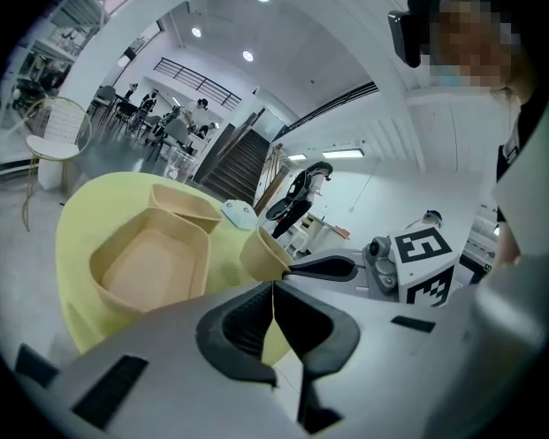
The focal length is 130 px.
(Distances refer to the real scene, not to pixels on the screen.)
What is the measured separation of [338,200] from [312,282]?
2.994 meters

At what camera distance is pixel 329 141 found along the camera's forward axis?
2.925m

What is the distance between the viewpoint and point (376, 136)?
5.997 ft

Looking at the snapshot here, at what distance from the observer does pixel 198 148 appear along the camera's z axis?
7.118ft

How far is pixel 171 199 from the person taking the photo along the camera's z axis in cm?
27.1

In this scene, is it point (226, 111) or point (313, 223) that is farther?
point (226, 111)

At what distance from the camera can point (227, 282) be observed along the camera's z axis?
216 mm

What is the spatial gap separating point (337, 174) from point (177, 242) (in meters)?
3.593

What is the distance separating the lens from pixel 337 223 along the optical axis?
2.537 meters

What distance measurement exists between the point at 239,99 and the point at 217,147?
497.3 centimetres

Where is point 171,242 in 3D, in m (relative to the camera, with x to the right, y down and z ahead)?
(-0.176, 0.041, 0.195)

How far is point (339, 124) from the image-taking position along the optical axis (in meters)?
2.118

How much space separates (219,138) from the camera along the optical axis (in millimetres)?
2097

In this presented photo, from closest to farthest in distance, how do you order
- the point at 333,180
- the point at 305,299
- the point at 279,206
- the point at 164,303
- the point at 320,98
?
the point at 305,299 → the point at 164,303 → the point at 279,206 → the point at 333,180 → the point at 320,98

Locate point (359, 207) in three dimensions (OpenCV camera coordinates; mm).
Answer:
(1612, -229, 2296)

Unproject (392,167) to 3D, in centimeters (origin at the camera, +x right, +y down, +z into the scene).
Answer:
(224.9, -98.1, 197.3)

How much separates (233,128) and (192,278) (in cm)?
273.4

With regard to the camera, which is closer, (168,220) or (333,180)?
(168,220)

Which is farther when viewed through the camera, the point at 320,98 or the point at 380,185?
the point at 320,98

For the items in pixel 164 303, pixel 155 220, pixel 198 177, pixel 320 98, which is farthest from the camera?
pixel 320 98

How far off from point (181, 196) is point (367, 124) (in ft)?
9.193

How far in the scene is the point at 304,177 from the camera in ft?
5.827

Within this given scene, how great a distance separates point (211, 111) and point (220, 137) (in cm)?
457.1
